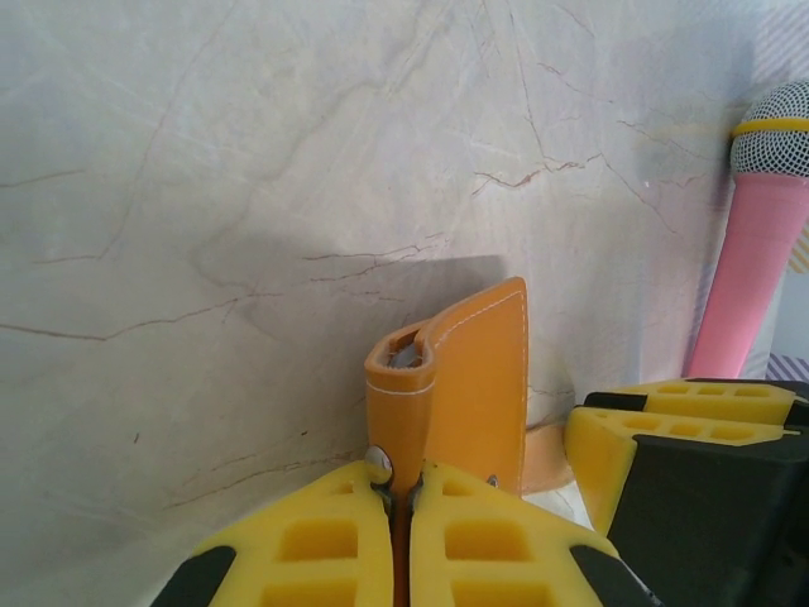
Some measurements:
[request] If you had to nudge the pink microphone near (759, 253) out of the gripper's reach, which direction, right or left, in the camera frame would you nudge it?
[a] left
[b] right
[reply] [b] right
[request] If this photo were flipped vertically, would the pink microphone near (759, 253) appear on the left or right side of the gripper?
[a] left
[b] right
[reply] [b] right
